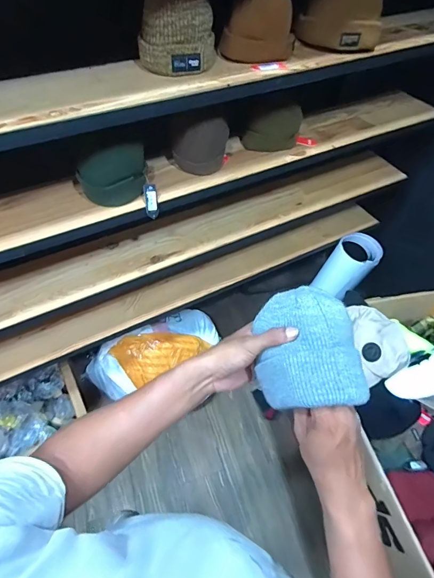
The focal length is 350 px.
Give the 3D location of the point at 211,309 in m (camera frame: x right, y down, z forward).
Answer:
(-0.036, 0.117, 2.011)

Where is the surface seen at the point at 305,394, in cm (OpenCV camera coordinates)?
(9.7, 11.6, 38.9)

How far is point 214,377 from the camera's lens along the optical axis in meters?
0.453

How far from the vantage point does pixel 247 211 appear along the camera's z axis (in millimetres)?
1111

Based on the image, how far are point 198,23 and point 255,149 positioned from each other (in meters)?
0.363

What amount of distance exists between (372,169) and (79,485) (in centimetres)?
128.5

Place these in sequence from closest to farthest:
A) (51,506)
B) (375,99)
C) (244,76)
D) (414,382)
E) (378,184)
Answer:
(51,506)
(244,76)
(414,382)
(375,99)
(378,184)

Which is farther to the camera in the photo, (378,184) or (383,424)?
(378,184)

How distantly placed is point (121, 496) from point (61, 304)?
90.4 cm

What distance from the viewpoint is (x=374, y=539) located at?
0.380 m

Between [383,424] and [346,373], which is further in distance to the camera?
[383,424]

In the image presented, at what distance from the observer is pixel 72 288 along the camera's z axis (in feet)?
2.973

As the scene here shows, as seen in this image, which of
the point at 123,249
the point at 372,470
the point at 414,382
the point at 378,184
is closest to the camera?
the point at 372,470

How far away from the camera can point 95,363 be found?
1512mm

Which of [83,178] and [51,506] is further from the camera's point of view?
[83,178]

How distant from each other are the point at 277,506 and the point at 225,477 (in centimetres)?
21.8

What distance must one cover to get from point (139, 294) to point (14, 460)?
2.566 feet

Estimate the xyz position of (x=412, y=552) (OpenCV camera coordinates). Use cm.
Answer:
(38.4, 51.7, 71.1)

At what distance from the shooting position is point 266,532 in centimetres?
127.7

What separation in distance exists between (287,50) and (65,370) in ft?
4.091

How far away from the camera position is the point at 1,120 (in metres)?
0.520

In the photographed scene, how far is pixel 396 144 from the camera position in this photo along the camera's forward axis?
4.220 ft

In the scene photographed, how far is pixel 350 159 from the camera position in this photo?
1280 millimetres
